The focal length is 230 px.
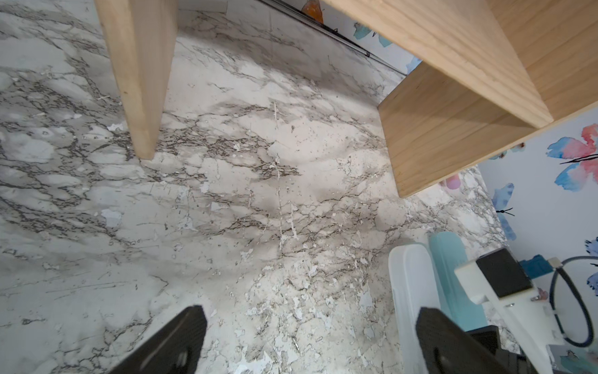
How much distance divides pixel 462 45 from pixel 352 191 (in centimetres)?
22.3

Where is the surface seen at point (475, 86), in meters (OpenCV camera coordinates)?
(0.147, -0.078, 0.182)

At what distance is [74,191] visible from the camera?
21.1cm

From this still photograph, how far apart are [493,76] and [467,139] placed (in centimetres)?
12.9

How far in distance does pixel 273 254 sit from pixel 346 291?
10.8 centimetres

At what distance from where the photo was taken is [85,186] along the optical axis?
215 millimetres

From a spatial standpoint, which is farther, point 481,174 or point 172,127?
point 481,174

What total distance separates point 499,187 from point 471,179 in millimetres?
102

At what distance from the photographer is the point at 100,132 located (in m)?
0.237

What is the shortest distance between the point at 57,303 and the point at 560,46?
51.6 centimetres

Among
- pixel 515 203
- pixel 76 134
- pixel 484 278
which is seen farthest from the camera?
pixel 515 203

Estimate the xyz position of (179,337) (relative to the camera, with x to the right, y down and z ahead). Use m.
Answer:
(-0.043, 0.051, 0.083)

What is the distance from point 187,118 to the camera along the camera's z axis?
0.283 meters

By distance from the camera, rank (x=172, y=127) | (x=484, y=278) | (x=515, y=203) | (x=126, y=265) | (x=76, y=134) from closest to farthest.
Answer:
(x=484, y=278) < (x=126, y=265) < (x=76, y=134) < (x=172, y=127) < (x=515, y=203)

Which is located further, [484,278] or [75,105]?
[75,105]

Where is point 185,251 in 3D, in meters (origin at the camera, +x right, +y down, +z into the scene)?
(-0.111, 0.059, 0.230)

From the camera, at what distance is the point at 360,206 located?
1.169 ft

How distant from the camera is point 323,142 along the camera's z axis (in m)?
0.374

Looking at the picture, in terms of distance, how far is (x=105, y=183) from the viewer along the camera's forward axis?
0.223 metres

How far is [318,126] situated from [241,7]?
0.794 ft

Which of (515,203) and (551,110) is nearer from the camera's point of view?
(551,110)

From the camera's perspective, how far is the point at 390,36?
141 millimetres

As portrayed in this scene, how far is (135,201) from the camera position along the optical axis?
0.748 feet
